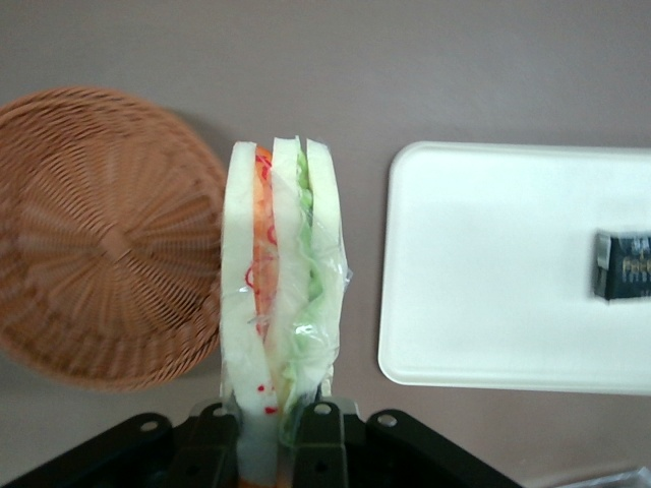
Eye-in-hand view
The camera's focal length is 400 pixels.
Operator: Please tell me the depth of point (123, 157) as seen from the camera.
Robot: 0.393 metres
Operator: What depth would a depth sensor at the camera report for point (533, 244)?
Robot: 0.421 metres
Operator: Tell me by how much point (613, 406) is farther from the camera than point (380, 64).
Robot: 0.074 metres
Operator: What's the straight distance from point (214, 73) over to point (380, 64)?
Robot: 0.165 metres
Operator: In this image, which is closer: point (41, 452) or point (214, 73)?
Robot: point (214, 73)
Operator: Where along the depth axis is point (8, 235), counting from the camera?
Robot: 0.405 metres
